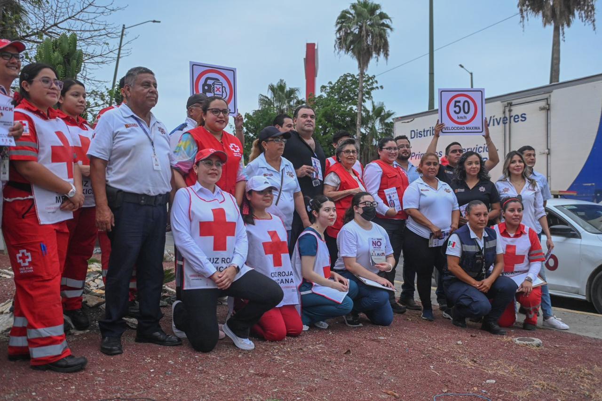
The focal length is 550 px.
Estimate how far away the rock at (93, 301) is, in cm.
545.3
